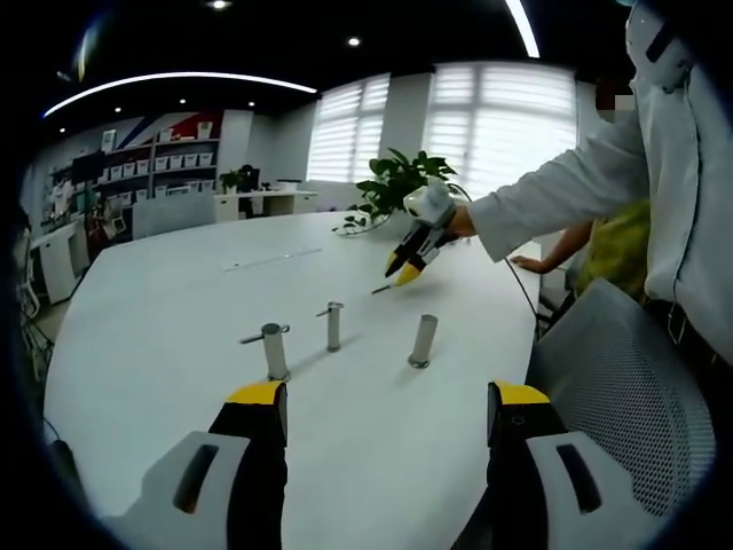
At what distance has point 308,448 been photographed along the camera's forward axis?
15.6cm

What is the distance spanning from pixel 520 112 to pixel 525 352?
2.552 metres

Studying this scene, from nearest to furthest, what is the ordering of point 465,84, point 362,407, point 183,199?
point 362,407, point 183,199, point 465,84

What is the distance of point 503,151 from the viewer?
1961mm

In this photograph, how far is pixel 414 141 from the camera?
2.535 metres

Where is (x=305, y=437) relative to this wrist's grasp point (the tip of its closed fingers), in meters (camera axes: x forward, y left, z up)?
(0.050, 0.070, -0.076)

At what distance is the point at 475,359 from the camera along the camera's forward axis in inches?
11.67

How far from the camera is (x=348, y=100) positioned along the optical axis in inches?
121.90

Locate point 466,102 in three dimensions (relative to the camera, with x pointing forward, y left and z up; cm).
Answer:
(202.9, -91.5, 194.8)

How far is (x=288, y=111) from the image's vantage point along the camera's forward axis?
159.82 inches

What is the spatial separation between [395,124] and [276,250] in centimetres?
280.5

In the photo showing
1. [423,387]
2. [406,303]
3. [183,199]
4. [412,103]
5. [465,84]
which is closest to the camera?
[423,387]

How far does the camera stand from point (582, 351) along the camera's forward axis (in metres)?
0.216

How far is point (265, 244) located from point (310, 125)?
4.222m

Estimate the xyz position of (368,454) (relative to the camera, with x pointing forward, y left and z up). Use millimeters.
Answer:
(160, 13, -144)

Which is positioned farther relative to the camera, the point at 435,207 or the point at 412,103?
the point at 412,103

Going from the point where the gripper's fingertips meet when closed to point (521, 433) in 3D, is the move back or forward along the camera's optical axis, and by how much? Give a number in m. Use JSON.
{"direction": "back", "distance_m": 0.054}

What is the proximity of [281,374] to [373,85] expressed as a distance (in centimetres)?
389.8

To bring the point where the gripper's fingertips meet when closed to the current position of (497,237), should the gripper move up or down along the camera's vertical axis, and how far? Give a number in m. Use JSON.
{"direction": "up", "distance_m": 0.133}

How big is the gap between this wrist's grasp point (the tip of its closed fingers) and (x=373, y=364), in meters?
0.160

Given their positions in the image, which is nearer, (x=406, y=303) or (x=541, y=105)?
(x=406, y=303)

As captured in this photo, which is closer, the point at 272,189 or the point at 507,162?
the point at 507,162

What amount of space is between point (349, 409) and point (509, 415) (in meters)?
0.168

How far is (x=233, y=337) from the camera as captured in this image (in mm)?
265

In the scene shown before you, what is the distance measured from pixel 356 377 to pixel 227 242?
0.645 metres

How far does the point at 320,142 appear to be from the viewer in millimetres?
3658

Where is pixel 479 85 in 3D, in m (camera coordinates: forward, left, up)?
(1.873, -1.056, 2.141)
